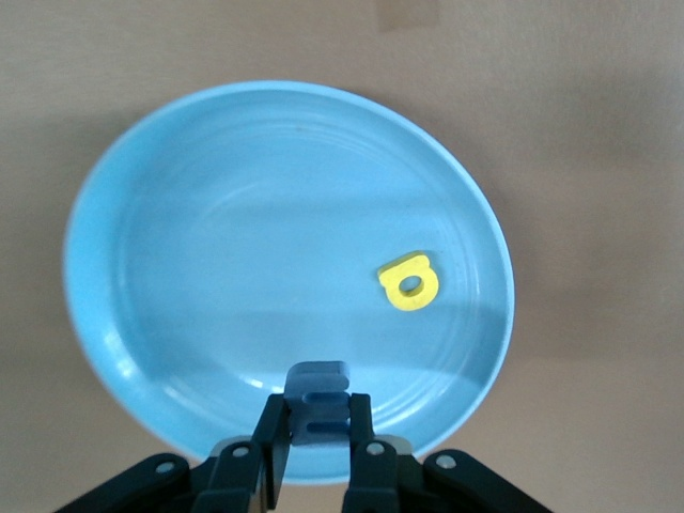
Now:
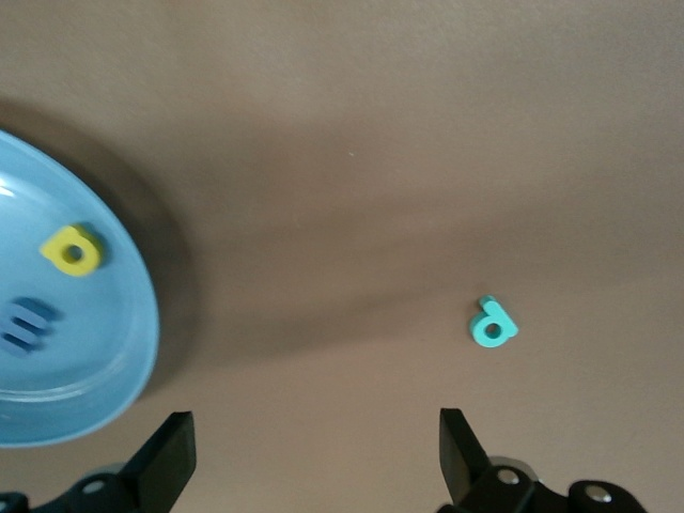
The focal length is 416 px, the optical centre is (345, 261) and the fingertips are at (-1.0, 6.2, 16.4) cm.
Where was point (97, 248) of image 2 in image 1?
[438, 281]
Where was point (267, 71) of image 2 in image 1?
out of view
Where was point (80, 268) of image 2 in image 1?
[412, 303]
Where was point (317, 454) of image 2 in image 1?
out of view
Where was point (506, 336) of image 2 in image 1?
out of view
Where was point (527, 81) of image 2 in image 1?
out of view
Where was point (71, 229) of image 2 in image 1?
[422, 257]
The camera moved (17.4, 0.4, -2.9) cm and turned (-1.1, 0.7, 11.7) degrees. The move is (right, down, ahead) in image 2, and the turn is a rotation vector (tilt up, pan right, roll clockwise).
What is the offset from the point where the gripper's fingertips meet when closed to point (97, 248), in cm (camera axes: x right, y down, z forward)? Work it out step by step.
Match in image 1: (438, 281)
Lens distortion: small
Without the rotation = (438, 281) rotated by (1.1, -0.7, -11.7) degrees = (434, 254)
Parallax in x = 434 − 97 = 337 px
Pixels from centre = 434 − 345 = 89 px
Depth = (focal length × move right − pixels from centre × move ahead) ÷ parallax = (416 × 17.4 − 89 × (-2.9)) ÷ 337 = (7238.4 − (-258.1)) ÷ 337 = 7496.5 ÷ 337 = 22.2 cm
Right of the camera = (x − centre x) × depth ÷ focal length = (97 − 345) × 22.2 ÷ 416 = -13.2 cm
Down from the camera = (y − centre y) × depth ÷ focal length = (248 − 261) × 22.2 ÷ 416 = -0.7 cm
Offset = (right, down, depth) − fingertips = (-13.2, -0.7, 22.2) − (-1.0, 6.2, 16.4) = (-12.2, -6.9, 5.8) cm
Would closing now pinch that exact spot? no
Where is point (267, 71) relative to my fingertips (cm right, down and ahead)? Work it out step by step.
Match in image 1: out of view, so can't triangulate
Estimated depth ≈ 19.7 cm
Right of the camera = (x − centre x) × depth ÷ focal length = (267 − 345) × 19.7 ÷ 416 = -3.7 cm
Down from the camera = (y − centre y) × depth ÷ focal length = (71 − 261) × 19.7 ÷ 416 = -9.0 cm
Offset = (right, down, depth) − fingertips = (-3.7, -9.0, 19.7) − (-1.0, 6.2, 16.4) = (-2.7, -15.2, 3.3) cm
Would closing now pinch that exact spot? no
